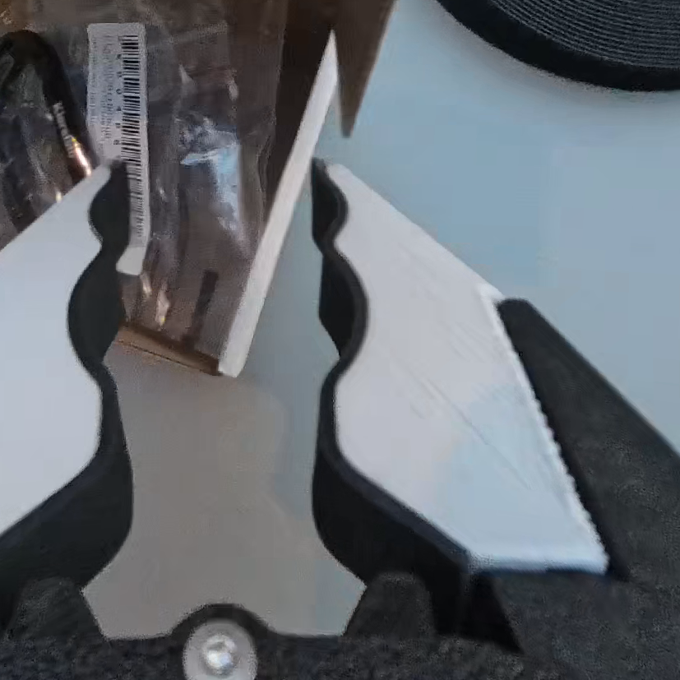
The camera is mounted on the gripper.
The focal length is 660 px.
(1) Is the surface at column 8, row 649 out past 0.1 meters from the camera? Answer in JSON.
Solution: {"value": false}
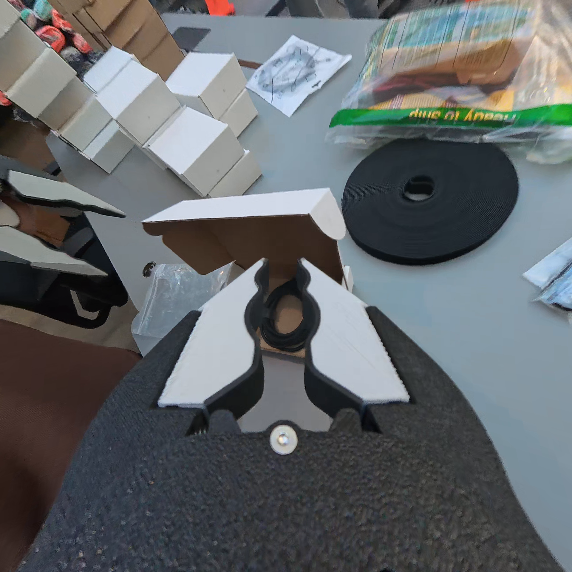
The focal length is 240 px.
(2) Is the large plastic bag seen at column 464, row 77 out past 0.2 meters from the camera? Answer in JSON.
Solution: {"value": true}
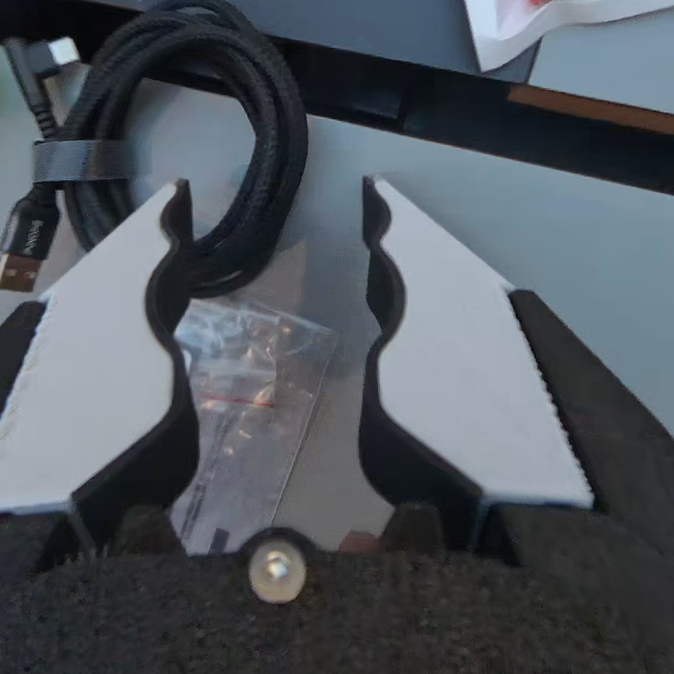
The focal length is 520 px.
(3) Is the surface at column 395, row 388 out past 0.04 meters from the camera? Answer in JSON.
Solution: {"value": true}
